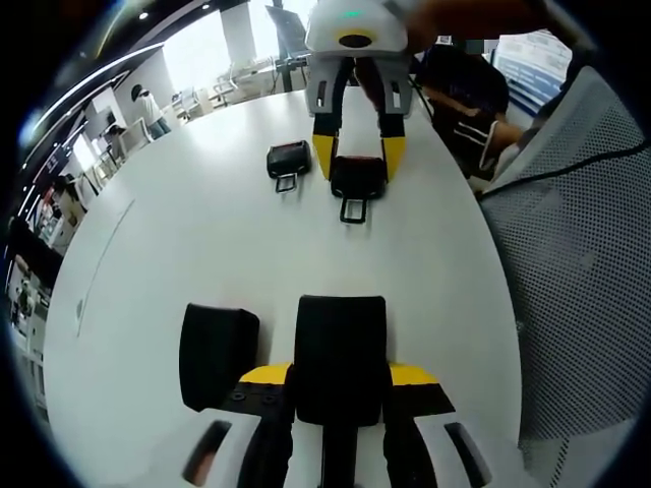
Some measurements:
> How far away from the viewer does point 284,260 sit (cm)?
It's 17 cm away.
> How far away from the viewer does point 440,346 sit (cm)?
It's 13 cm away.
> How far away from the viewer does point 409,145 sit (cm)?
It's 26 cm away.
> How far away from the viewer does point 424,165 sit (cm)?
It's 23 cm away.
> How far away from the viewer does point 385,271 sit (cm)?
It's 16 cm away.
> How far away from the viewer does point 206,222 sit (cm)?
It's 20 cm away.
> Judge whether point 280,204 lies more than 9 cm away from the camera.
yes
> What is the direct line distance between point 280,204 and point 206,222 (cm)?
My estimate is 9 cm.
